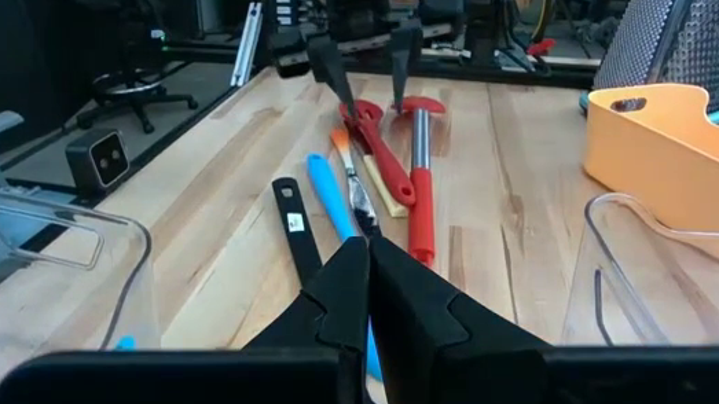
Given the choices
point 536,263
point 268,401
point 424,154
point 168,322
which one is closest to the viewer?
point 268,401

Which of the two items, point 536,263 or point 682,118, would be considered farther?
point 682,118

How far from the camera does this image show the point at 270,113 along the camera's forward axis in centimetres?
59.0

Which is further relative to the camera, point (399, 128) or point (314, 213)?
point (399, 128)

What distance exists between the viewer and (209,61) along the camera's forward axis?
0.786m

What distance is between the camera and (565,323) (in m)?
0.306

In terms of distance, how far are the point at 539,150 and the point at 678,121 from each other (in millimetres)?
135

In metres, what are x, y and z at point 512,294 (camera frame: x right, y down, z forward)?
(0.108, 0.065, 0.328)

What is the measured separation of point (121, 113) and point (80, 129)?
0.842ft

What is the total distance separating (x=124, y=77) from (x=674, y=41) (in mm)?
2898

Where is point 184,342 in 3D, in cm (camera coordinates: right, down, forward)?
(-11.0, 8.8, 27.8)

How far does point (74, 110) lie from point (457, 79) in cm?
252.1

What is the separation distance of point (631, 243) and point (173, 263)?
368 mm

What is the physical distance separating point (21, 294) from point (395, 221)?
11.36 inches

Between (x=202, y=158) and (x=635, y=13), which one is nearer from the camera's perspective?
(x=202, y=158)

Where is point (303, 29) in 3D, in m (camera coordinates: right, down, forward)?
(-0.054, -0.163, 0.415)

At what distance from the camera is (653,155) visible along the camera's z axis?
381 mm

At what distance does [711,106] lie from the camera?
0.554 metres

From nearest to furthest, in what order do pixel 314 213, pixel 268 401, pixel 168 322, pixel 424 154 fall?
pixel 268 401 < pixel 168 322 < pixel 314 213 < pixel 424 154

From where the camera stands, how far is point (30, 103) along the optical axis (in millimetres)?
2174

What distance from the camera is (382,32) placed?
41.5cm

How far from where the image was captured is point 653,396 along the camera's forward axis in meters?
0.038

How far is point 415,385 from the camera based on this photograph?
0.070 meters
